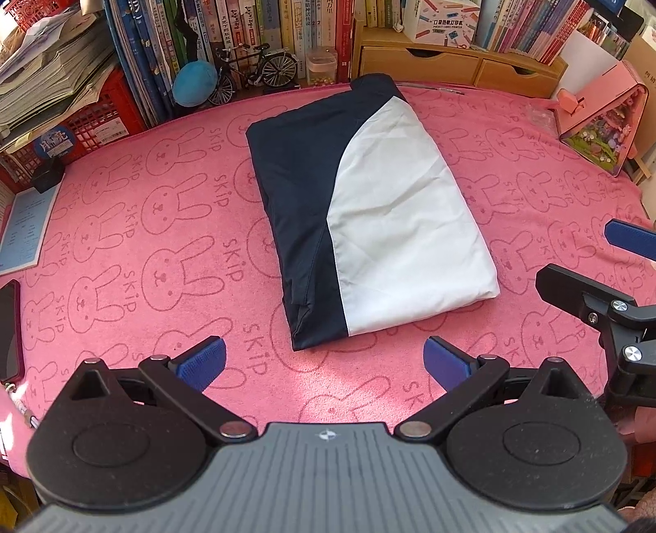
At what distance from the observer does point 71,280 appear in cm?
31.4

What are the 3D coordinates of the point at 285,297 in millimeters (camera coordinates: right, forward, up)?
(-39, 294, -30)

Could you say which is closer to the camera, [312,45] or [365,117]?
[365,117]

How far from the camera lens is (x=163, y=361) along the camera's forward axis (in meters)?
0.09

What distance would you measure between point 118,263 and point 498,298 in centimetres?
47.1

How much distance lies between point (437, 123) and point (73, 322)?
60.9 centimetres

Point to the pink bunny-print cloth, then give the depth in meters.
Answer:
(143, 253), 0.332 meters

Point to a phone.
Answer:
(8,327)

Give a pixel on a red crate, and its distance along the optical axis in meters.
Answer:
(94, 123), 0.356 meters

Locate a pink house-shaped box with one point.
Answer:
[603, 118]

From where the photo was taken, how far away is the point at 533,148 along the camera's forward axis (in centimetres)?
43.4

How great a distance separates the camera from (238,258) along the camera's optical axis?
334 millimetres

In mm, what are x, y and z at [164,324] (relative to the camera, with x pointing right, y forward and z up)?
(-177, 299, -64)

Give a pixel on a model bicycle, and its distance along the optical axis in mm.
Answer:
[253, 69], 422 mm

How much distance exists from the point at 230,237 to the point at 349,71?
1.149ft

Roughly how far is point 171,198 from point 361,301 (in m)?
0.28

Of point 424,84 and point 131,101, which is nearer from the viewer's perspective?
point 131,101

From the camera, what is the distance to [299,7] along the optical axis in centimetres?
34.5

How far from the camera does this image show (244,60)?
1.317ft

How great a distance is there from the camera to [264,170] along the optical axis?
0.32 m

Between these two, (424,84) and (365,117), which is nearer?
(365,117)

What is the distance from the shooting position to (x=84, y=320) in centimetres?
29.4
